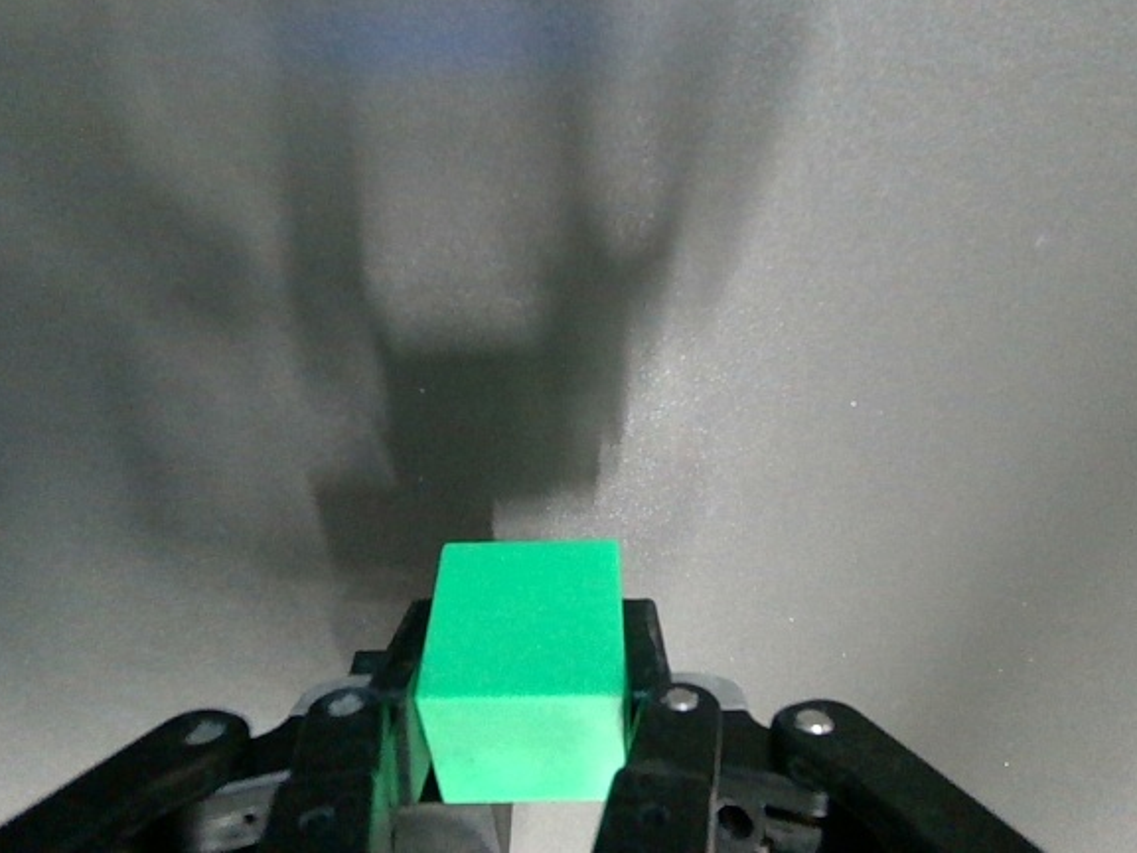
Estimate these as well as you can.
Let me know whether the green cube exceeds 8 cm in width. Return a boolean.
False
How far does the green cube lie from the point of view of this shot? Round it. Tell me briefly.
I'd estimate 13 cm.
